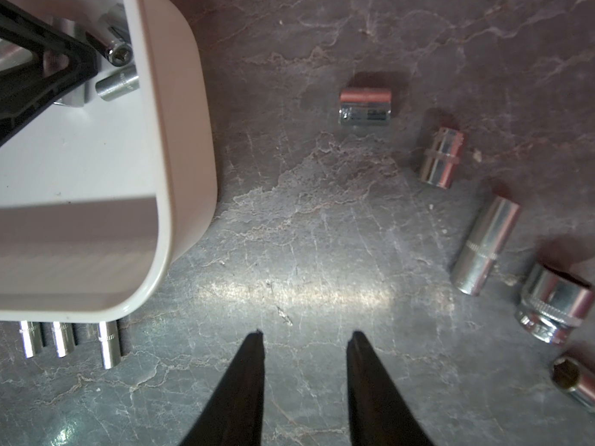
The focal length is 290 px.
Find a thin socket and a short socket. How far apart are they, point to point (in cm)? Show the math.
Thin socket: pixel (491, 231), depth ≈ 13.9 cm
Short socket: pixel (559, 297), depth ≈ 12.9 cm
Gap in the image plane ≈ 3.6 cm
Depth gap = 13.9 − 12.9 = 1.0 cm
Straight-line distance = √(gap in the image plane² + depth gap²) = √(3.6² + 1.0²) = 3.7 cm
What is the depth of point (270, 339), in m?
0.188
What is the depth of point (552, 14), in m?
0.132
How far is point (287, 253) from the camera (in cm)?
17.7
